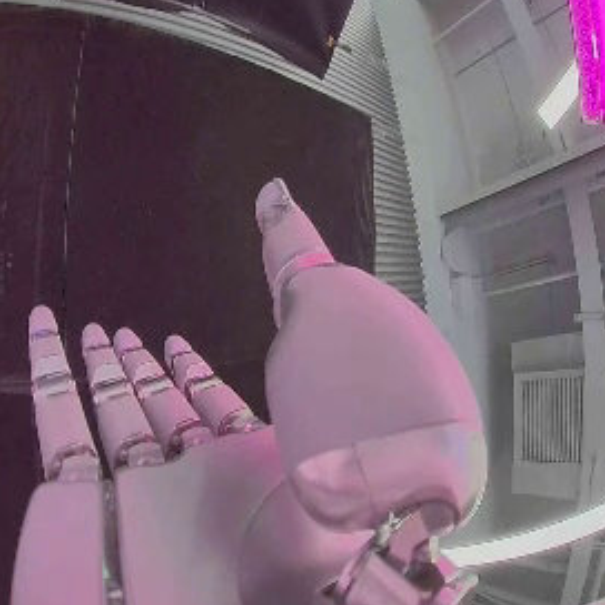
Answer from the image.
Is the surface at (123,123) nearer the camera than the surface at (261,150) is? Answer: yes
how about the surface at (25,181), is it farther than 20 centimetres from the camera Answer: yes
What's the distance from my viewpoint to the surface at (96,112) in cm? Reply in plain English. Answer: About 60.9 centimetres.
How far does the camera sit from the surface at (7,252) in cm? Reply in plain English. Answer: 50.6 centimetres from the camera.
